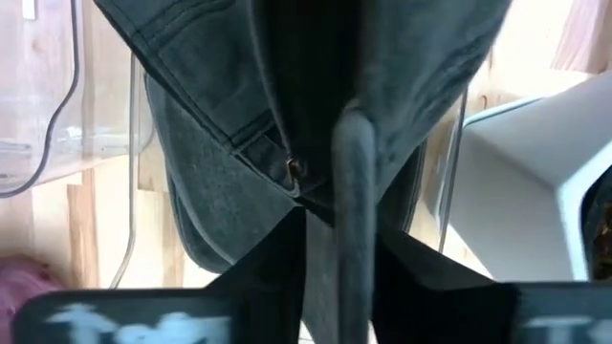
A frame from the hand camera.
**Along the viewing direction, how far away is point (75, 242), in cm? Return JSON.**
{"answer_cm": 26.2}

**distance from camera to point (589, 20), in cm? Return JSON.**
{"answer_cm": 22.2}

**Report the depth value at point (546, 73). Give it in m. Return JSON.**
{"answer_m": 0.227}

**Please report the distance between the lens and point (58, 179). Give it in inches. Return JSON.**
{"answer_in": 10.0}

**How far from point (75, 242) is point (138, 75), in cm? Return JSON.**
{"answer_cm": 15.2}

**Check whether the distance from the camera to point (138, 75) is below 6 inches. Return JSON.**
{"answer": false}

